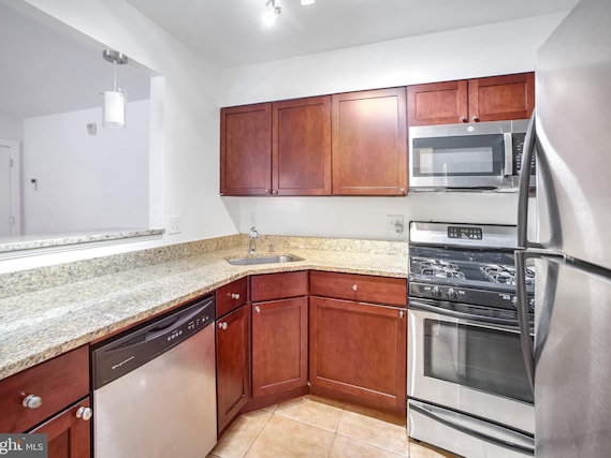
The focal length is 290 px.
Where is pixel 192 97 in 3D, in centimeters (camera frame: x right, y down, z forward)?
(-83, -98, 217)

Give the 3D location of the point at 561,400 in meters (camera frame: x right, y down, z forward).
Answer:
(0.57, 0.38, 0.62)

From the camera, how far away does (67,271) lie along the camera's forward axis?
1.43m

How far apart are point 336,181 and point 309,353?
1165 mm

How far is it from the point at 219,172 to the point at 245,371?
5.10 feet

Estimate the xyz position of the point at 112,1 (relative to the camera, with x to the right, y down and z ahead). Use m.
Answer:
(-1.02, -1.21, 1.58)

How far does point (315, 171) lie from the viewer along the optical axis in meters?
2.09

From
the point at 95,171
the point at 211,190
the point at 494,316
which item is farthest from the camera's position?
the point at 95,171

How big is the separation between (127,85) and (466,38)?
2841mm

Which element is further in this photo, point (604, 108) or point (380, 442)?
point (380, 442)

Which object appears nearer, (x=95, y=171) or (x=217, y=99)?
(x=217, y=99)

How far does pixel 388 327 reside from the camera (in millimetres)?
1638

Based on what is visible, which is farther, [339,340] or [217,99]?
[217,99]

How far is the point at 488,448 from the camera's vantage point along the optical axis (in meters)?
1.37

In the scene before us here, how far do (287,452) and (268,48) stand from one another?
8.54ft

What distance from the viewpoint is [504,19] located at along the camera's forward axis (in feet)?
5.81

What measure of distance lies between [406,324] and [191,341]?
1107mm

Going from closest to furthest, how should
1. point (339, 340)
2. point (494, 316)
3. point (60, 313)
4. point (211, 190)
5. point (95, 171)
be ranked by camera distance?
point (60, 313), point (494, 316), point (339, 340), point (211, 190), point (95, 171)

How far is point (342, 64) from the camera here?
2152 millimetres

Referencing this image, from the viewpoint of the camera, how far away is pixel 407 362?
5.18 feet

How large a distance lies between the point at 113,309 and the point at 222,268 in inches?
27.3

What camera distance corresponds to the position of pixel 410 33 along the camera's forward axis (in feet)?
6.36

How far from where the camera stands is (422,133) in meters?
1.72
